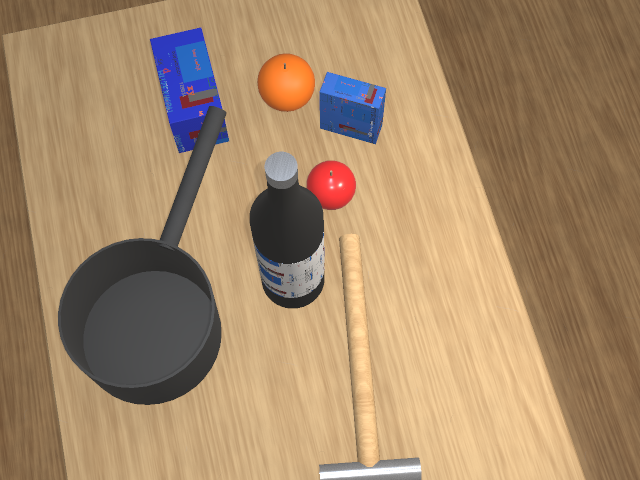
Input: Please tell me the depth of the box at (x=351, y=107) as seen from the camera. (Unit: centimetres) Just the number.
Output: 113.9
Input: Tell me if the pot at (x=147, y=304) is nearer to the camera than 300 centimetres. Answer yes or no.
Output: Yes
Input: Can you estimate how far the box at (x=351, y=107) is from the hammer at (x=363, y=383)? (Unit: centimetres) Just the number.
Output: 33.0
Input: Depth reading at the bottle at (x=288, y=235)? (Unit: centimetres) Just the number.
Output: 93.6
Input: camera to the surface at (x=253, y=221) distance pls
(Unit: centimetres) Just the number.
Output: 95.4
